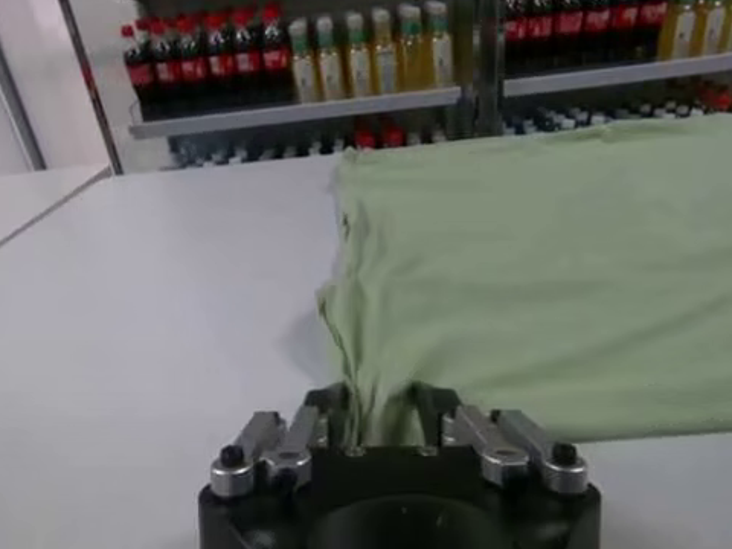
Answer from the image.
further back: the spot at pixel (95, 78) or the spot at pixel (9, 19) - the spot at pixel (9, 19)
which farther the spot at pixel (302, 58) vs the spot at pixel (127, 99) - the spot at pixel (127, 99)
depth at the spot at pixel (6, 80) - 1.8 metres
the spot at pixel (29, 52) distance to camera - 1.9 metres
dist the spot at pixel (127, 99) to the spot at pixel (95, 78) - 0.1 metres
Euclidean the spot at pixel (9, 19)–the spot at pixel (302, 58) - 1.4 metres
the spot at pixel (217, 44) camera distance - 1.1 metres
